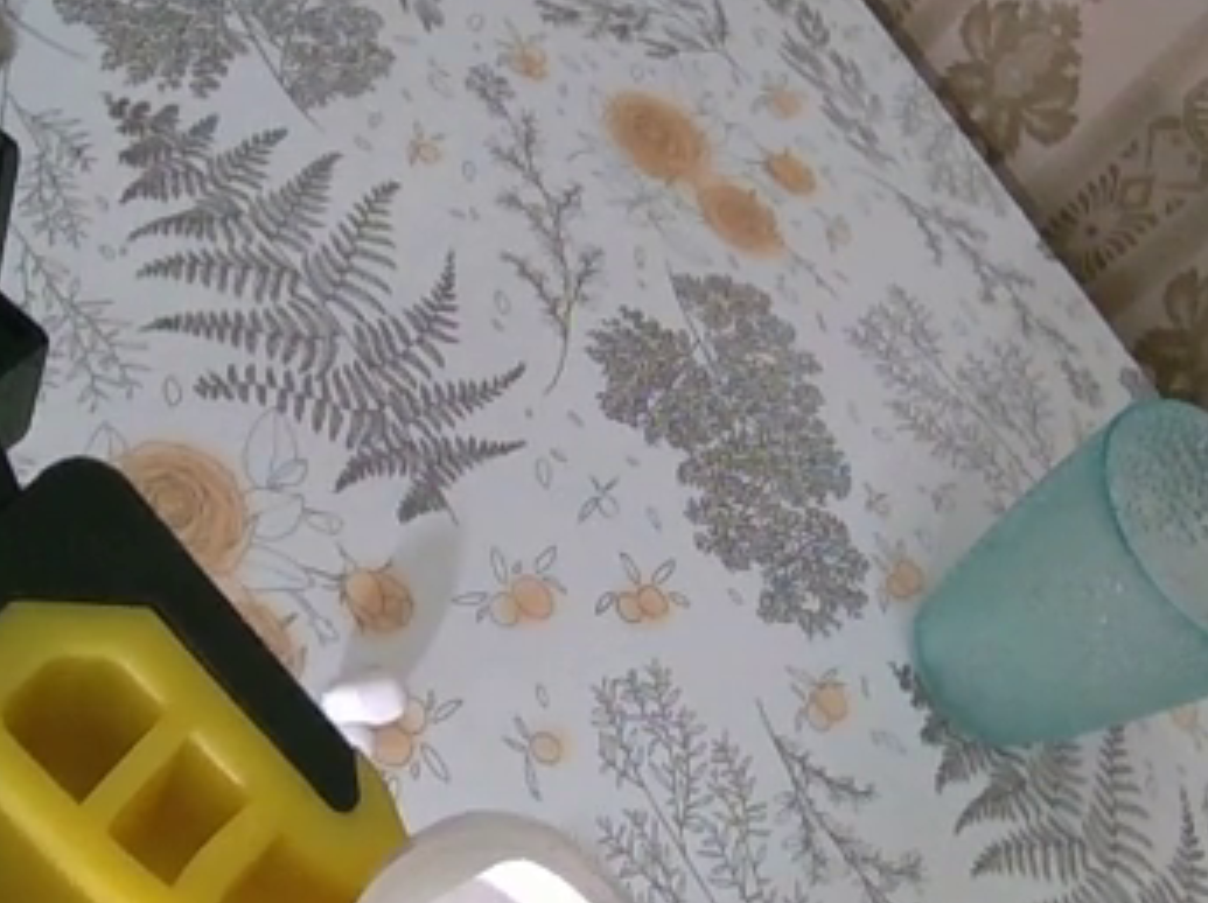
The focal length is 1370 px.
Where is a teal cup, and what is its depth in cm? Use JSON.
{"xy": [1125, 589], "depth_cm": 33.3}
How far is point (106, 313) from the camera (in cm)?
36.6
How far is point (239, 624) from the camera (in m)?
0.118
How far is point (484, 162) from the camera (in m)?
0.449
